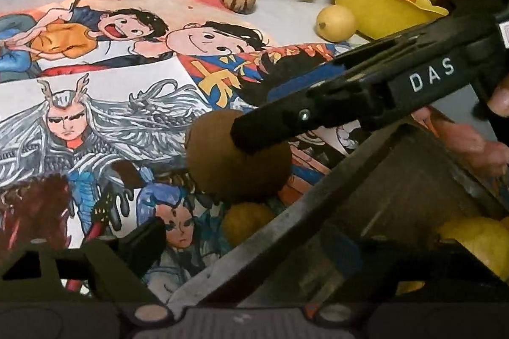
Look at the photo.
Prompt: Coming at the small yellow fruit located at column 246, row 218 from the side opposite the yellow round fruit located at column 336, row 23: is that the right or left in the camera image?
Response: left

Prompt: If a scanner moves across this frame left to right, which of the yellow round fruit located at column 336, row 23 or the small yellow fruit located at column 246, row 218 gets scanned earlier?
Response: the small yellow fruit

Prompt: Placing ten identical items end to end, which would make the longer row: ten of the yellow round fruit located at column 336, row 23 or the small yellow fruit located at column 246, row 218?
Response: the yellow round fruit

